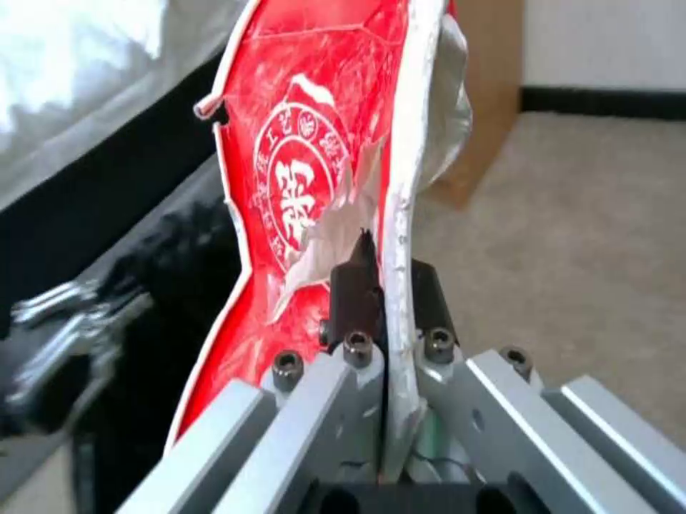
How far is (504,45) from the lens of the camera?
2.371 ft

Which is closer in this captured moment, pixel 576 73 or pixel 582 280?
pixel 582 280

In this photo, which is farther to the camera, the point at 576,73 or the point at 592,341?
the point at 576,73

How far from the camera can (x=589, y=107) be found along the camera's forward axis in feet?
2.499

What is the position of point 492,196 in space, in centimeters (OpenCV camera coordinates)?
(31.0, -9.6, 72.0)

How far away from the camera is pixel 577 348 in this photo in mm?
487

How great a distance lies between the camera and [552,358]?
492 millimetres

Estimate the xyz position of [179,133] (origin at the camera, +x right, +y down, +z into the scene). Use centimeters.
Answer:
(-35.7, -20.5, 76.0)

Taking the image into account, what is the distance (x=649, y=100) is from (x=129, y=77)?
0.997 m

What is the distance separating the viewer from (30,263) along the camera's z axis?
0.620 meters

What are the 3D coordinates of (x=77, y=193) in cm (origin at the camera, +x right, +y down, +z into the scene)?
(-49.5, -9.1, 64.8)

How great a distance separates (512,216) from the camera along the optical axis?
26.39 inches

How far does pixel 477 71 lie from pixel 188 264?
61.3cm

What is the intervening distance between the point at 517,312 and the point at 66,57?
791mm

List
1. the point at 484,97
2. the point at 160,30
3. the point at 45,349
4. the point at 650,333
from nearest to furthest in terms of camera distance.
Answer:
the point at 45,349
the point at 650,333
the point at 160,30
the point at 484,97

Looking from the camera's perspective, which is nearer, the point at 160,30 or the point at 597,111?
the point at 160,30

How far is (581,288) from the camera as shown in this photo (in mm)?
539

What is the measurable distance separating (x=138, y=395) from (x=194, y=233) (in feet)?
0.361

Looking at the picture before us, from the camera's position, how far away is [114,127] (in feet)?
2.123

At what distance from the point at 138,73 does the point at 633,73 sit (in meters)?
0.954

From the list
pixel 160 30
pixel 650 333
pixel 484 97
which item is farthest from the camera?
pixel 484 97

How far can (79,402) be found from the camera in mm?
243

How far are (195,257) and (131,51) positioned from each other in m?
0.502
